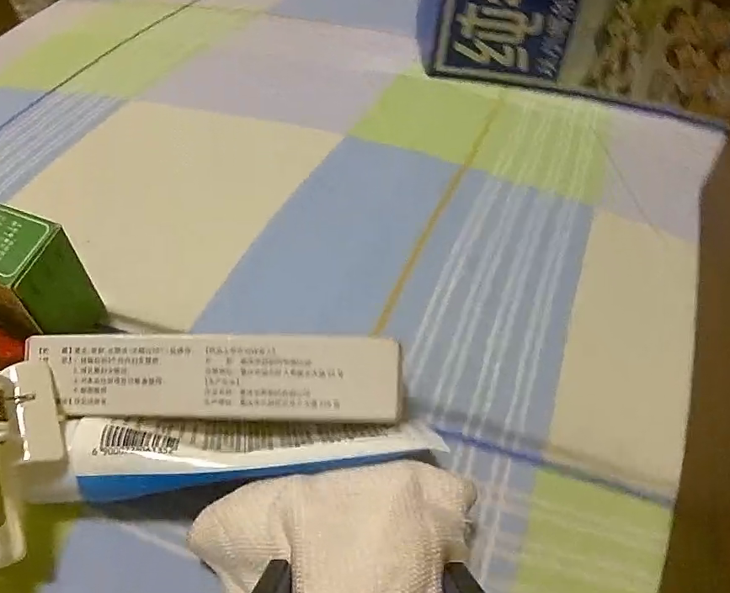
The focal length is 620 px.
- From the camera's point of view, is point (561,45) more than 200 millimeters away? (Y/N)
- Y.
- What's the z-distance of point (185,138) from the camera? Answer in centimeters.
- About 35.1 centimeters.
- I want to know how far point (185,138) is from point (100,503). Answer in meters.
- About 0.227 meters.
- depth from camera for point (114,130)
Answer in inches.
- About 14.0 inches.
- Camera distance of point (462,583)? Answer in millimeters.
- About 113 millimeters.
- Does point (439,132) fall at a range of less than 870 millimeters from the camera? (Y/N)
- Y.
